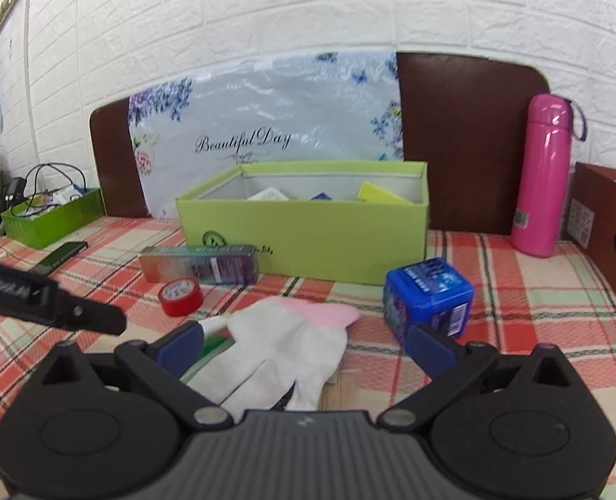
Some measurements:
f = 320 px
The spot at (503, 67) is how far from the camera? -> Roughly 31 centimetres.
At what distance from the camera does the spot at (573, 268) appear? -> The depth is 28 centimetres.
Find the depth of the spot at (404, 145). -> 40 centimetres or so.
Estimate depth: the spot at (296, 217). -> 31 centimetres.
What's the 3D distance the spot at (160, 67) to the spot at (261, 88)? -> Somewhere around 23 centimetres.
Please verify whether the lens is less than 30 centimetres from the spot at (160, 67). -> No.
